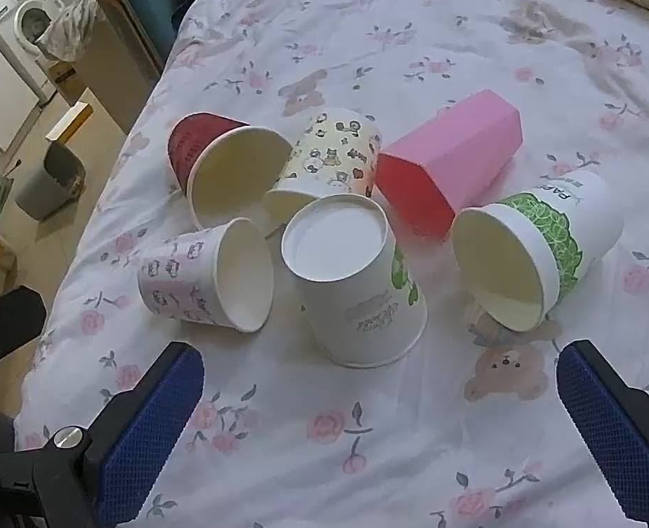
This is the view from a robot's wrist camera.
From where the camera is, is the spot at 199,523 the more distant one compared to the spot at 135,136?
No.
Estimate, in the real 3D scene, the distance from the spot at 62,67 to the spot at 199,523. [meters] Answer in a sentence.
A string stretched from the spot at 62,67 to the spot at 199,523 would measure 1.165 metres.
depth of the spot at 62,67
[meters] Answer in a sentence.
Along the camera's viewing axis, the spot at 62,67 is 0.925 metres out.
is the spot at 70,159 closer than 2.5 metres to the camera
Yes.
